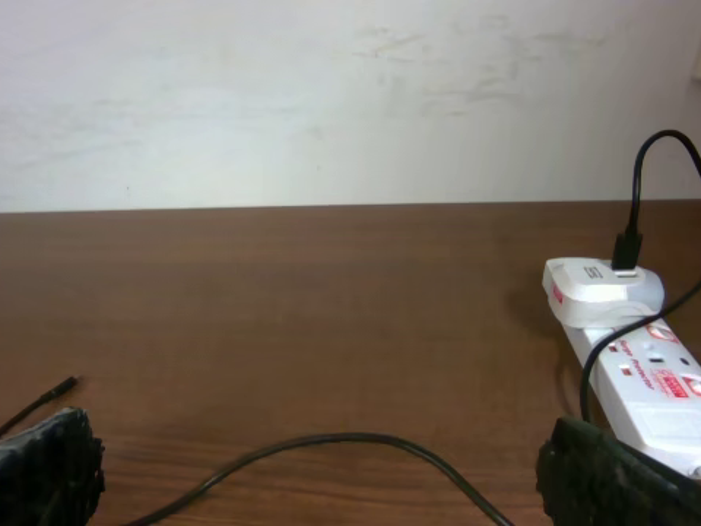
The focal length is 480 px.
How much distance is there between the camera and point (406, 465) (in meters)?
0.284

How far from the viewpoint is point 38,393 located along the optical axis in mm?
343

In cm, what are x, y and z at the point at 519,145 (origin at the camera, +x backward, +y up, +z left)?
(-58.6, 14.3, -20.4)

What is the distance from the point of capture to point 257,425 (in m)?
0.312

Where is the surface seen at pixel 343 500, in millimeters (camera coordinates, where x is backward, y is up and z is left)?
(-265, -133, 4)

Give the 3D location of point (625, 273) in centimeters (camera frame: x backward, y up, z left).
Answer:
(-34.9, -0.8, -19.7)

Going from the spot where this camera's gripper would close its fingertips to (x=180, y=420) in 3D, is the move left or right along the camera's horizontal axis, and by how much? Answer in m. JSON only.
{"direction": "left", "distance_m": 0.111}

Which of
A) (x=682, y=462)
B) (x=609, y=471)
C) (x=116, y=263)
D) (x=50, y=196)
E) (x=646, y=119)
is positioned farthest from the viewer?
(x=50, y=196)

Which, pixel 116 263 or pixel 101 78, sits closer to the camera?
pixel 116 263

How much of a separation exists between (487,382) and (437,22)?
1.293 ft

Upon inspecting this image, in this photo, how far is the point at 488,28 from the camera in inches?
20.68

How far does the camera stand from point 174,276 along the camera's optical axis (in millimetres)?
486

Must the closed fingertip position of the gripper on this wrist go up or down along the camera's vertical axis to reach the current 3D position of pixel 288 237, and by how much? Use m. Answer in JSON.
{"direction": "up", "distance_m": 0.065}

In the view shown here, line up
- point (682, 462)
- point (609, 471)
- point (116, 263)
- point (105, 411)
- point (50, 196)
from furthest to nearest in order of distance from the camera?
point (50, 196) → point (116, 263) → point (105, 411) → point (682, 462) → point (609, 471)

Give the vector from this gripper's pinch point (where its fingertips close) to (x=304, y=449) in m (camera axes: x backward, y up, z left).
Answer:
(-0.201, -0.082, 0.024)

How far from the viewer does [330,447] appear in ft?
0.970

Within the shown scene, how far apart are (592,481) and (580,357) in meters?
0.297

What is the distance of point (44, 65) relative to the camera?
56.1 centimetres

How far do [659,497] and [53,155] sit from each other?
73.0cm

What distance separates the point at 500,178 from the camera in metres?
0.608

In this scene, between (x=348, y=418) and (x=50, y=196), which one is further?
(x=50, y=196)

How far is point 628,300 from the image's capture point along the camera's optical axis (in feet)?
1.118

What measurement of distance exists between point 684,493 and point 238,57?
58.3 cm

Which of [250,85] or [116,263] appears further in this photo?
[250,85]

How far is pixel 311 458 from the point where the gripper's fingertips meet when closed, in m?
0.213

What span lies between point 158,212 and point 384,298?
0.368m

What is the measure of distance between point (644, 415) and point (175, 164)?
56.7 centimetres
